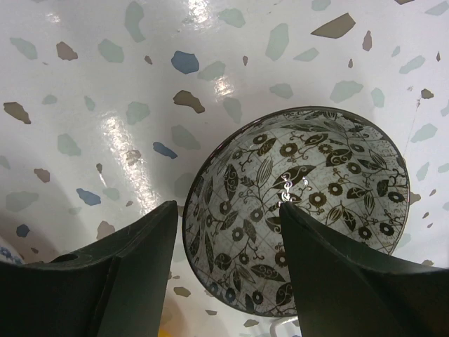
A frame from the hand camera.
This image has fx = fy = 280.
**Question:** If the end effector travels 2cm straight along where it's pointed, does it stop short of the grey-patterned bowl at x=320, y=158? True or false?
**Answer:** true

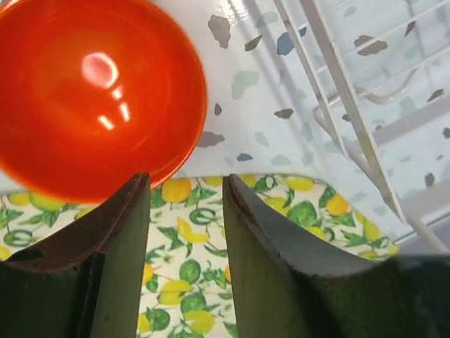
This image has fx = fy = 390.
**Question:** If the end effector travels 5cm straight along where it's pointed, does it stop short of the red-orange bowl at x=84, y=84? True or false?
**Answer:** true

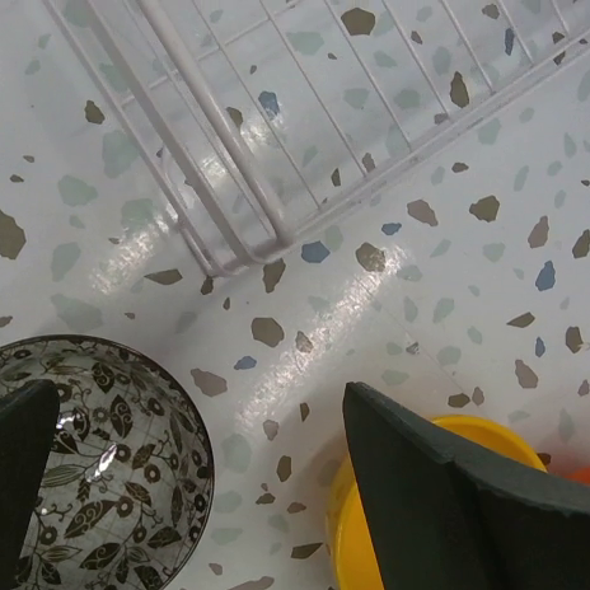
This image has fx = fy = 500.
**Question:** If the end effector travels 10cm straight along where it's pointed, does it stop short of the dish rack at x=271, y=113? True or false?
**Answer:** true

